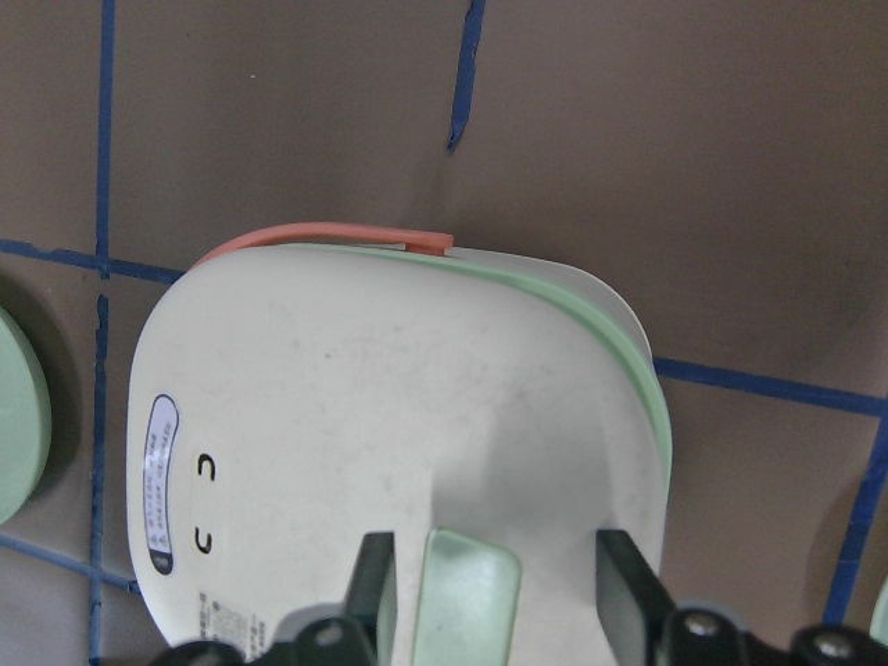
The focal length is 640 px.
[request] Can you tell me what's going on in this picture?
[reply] A dark two-fingered gripper is above a rounded white object with pale green trim and a red strip at its edge, on a brown surface marked with blue lines.
[request] what's the forward distance to the pale green rectangular button @ column 468, row 601 from the fingertips along the gripper's axis
Report lengths in millimeters.
[reply] 26 mm.
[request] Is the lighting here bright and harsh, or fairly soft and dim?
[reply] Fairly soft and dim
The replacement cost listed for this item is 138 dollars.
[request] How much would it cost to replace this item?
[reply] It would cost 138 dollars to replace.
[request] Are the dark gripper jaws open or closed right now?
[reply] Open
[request] Determine the left-right offset of the pale green rectangular button @ column 468, row 601 from the fingertips. Report lengths in millimeters.
[reply] Left by 6 mm.
[request] Does the hand have to go higher or lower in its camera image to point at the pale green rectangular button @ column 468, row 601?
[reply] Down.
